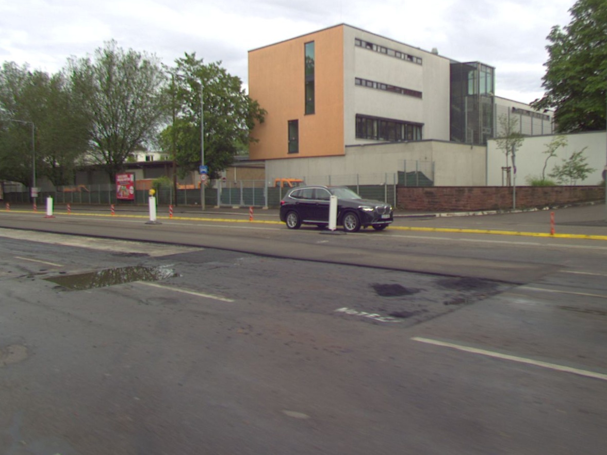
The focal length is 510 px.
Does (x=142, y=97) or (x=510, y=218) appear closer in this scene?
(x=510, y=218)

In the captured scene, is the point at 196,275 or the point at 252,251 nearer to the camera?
the point at 196,275

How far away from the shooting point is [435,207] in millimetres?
30147

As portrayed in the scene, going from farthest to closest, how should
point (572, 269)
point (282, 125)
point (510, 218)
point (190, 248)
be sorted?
point (282, 125), point (510, 218), point (190, 248), point (572, 269)

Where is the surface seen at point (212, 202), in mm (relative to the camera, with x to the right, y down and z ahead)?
(-7711, -2132, 44267)

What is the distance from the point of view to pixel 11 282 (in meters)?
10.0

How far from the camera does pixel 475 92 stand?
48882 millimetres

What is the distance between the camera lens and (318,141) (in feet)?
138

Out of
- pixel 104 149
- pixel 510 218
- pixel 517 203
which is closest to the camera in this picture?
pixel 510 218

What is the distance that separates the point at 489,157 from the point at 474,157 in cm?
186

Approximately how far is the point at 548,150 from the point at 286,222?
25.4 m

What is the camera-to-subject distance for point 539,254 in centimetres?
1114

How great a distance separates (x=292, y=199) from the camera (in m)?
20.0

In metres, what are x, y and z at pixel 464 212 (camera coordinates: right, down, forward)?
(9.08, -0.81, 28.59)

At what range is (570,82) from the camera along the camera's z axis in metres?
34.3

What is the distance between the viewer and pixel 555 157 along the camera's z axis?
36.2 metres

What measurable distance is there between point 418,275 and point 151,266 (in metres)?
6.09

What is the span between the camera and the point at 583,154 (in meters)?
34.8

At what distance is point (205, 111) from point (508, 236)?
33356 mm

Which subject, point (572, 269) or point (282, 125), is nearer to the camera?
point (572, 269)

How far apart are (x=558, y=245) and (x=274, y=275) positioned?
7678 millimetres

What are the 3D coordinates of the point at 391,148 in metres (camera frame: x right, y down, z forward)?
(6.43, -5.64, 37.10)

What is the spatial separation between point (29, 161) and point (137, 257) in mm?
59330
